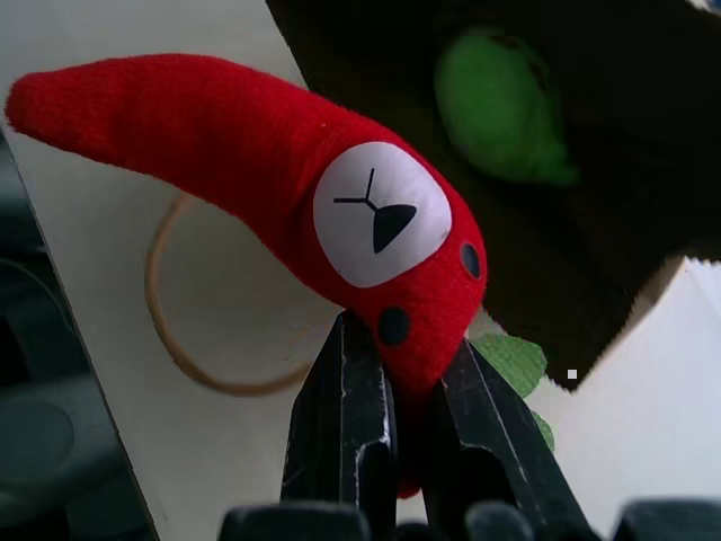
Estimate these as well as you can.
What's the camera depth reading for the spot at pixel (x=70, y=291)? 19.8cm.
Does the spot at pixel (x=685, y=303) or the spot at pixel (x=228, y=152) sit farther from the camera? The spot at pixel (x=685, y=303).
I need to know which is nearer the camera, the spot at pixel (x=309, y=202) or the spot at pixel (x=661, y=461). The spot at pixel (x=309, y=202).
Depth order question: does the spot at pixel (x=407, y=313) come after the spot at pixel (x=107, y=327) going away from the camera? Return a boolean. False
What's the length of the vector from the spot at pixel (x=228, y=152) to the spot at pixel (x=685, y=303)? 28.9cm.
